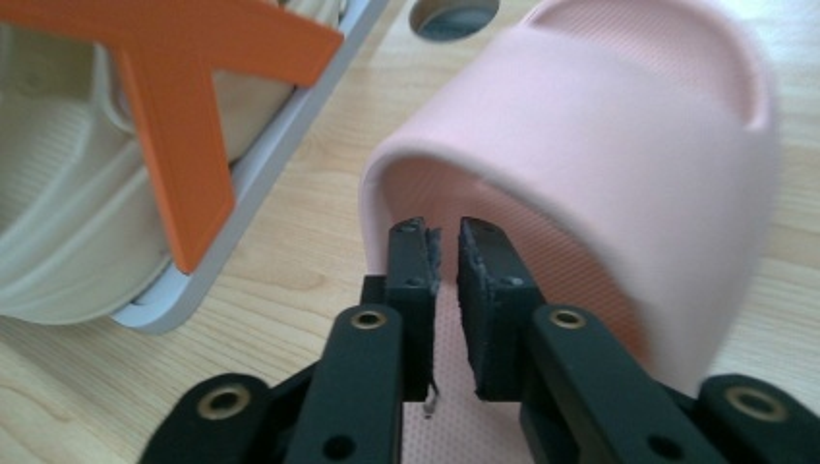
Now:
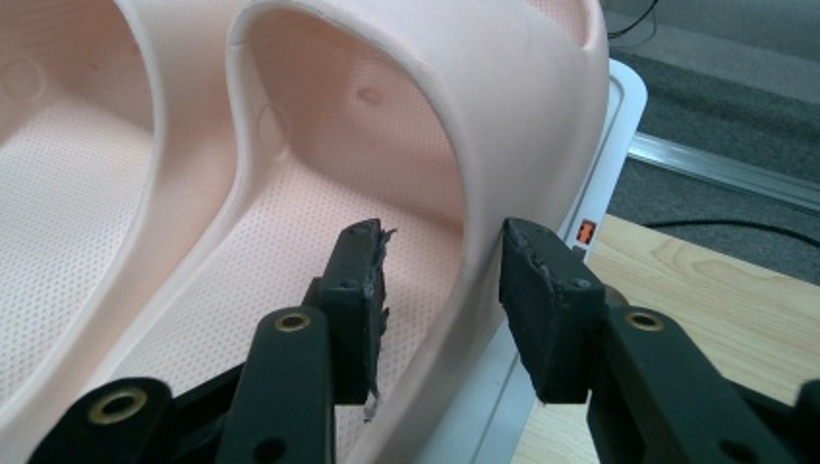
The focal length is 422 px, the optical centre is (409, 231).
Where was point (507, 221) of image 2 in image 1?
on the gripper
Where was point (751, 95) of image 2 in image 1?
out of view
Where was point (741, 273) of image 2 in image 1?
out of view
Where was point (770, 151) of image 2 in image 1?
out of view
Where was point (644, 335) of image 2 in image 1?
on the gripper
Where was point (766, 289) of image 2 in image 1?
out of view
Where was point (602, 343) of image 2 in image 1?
on the gripper
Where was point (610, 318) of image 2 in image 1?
on the gripper
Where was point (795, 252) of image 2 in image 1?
out of view
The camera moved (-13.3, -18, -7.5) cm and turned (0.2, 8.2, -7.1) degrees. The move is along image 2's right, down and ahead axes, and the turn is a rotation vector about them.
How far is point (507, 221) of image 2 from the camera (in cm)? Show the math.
Same point in image 1: it moves with the camera, so can't triangulate
Estimated depth ≈ 9.6 cm
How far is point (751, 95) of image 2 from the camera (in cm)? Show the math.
Same point in image 1: out of view, so can't triangulate
Estimated depth ≈ 119.7 cm
